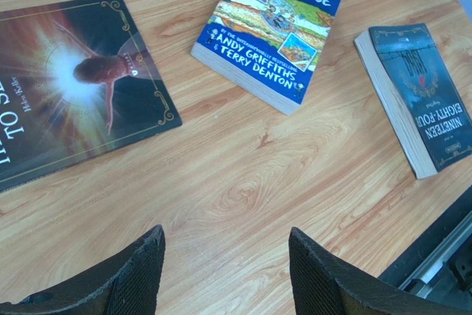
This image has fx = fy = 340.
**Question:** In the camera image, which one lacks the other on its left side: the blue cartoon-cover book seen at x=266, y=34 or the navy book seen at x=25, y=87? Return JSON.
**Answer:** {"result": "the navy book"}

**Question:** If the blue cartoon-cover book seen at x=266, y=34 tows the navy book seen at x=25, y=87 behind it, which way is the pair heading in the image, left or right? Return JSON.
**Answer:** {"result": "right"}

